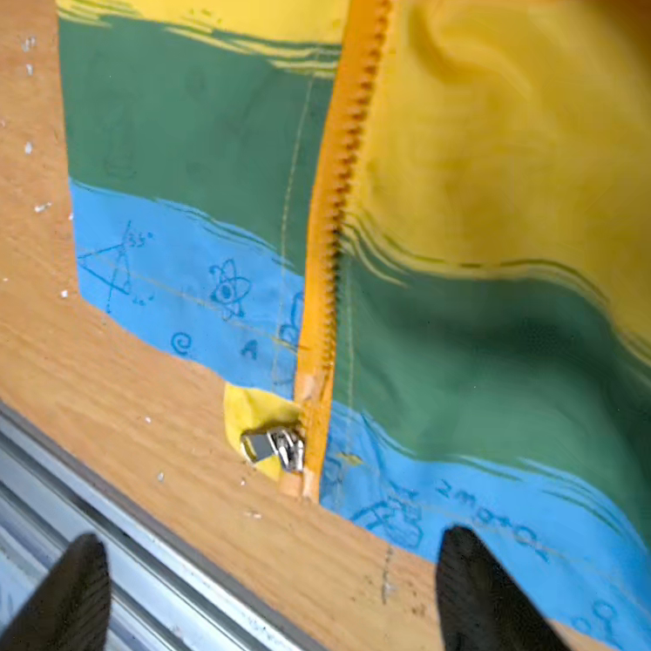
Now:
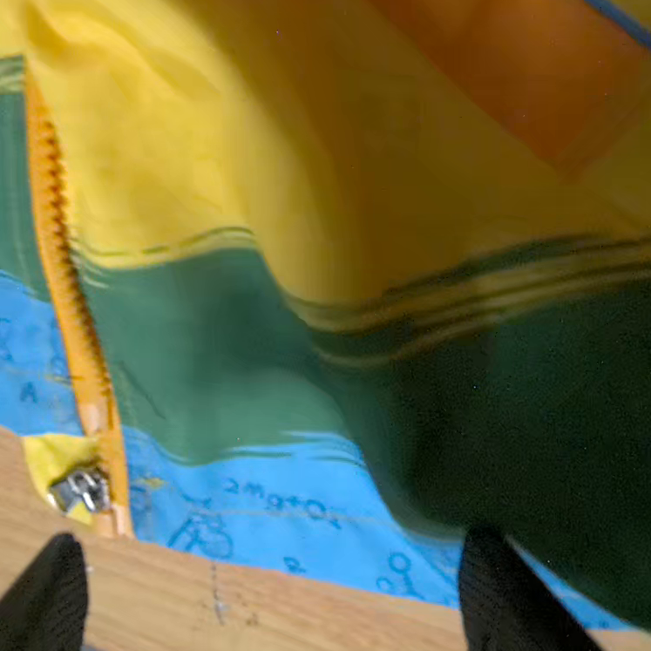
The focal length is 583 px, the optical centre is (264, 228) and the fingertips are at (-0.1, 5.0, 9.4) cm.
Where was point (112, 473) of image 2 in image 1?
[310, 440]
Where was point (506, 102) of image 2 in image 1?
out of view
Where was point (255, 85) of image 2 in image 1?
out of view
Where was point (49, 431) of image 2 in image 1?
[257, 387]
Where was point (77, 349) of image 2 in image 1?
[316, 324]
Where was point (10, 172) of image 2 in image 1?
[295, 149]
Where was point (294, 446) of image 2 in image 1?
[528, 474]
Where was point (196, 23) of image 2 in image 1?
out of view
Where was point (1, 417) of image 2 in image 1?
[214, 362]
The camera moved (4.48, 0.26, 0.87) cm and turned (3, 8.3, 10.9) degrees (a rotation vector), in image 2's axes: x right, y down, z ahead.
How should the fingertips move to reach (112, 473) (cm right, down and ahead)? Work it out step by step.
In image 1: (310, 440)
Lens distortion: small
Without the rotation = (310, 440) rotated by (-3, -8.3, -10.9) degrees = (269, 469)
Parallax in x = 269 - 112 = 157 px
Pixels from centre = 269 - 264 = 5 px
Depth = (focal length * move right - pixels from centre * move ahead) / parallax = (583 * 4.48 - 5 * 0.87) / 157 = (2611.84 - 4.35) / 157 = 2607.49 / 157 = 16.6 cm
Right of the camera: about -4.3 cm
Down from the camera: about 6.6 cm
From the fingertips = (right, down, depth) - fingertips = (-4.3, 6.6, 16.6) - (-0.1, 5.0, 9.4) = (-4.2, 1.6, 7.2) cm
Between the fingers? no
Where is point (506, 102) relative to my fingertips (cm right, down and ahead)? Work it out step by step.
In image 1: out of view, so can't triangulate
Estimated depth: about 10.3 cm
Right of the camera = (x - centre x) * depth / focal length = (506 - 264) * 10.3 / 583 = 4.3 cm
Down from the camera = (y - centre y) * depth / focal length = (102 - 228) * 10.3 / 583 = -2.2 cm
From the fingertips = (right, down, depth) - fingertips = (4.3, -2.2, 10.3) - (-0.1, 5.0, 9.4) = (4.4, -7.2, 0.9) cm
Between the fingers? no
